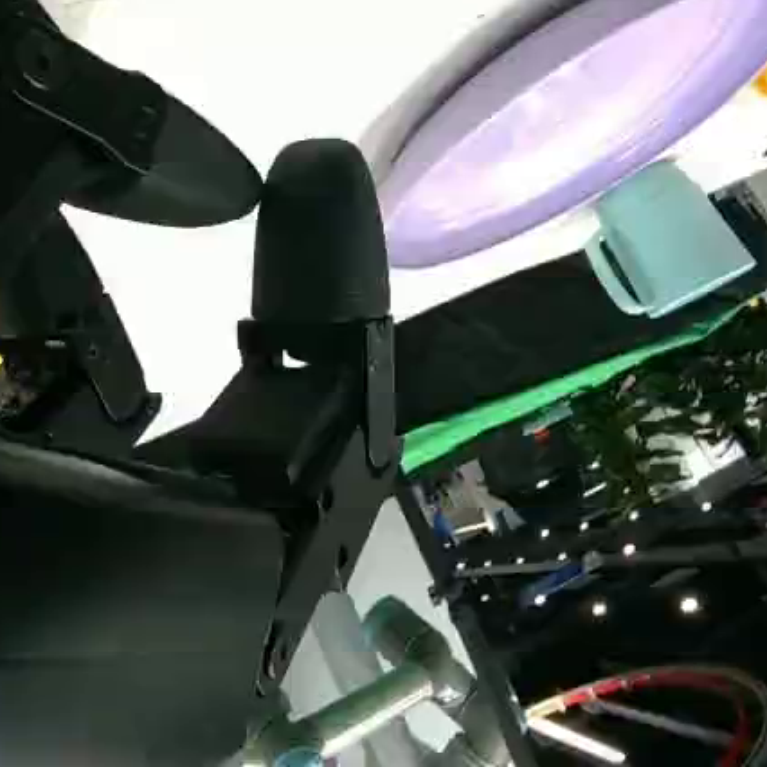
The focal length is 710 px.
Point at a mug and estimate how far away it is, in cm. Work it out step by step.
Position in the image: (663, 249)
Opposite edges: (602, 281), (712, 207)
Size in the image = √((712 - 602)² + (281 - 207)²) = 133 px
Real size ≈ 9.0 cm
Distance from the camera = focal length · real size / size in the image = 710 · 9.0 / 133 = 48.0 cm
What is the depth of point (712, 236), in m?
0.48
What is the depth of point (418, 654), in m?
1.32
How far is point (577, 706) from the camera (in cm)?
466.0
